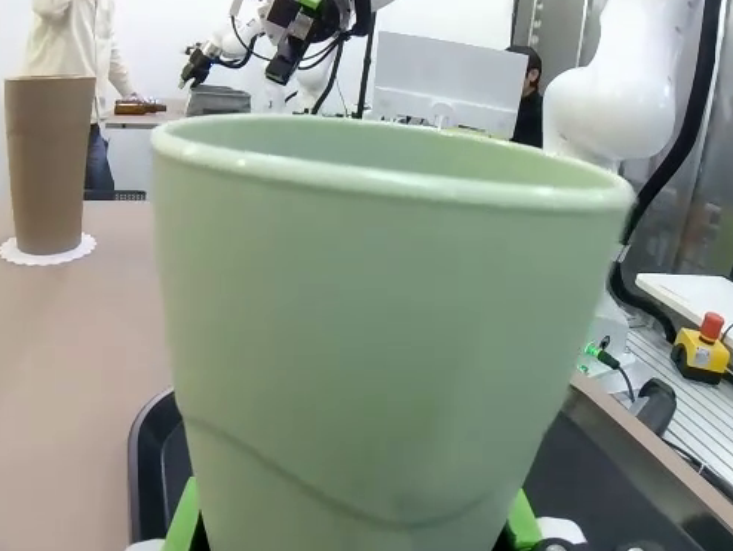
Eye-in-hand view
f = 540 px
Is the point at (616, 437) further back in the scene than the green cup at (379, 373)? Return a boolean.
True
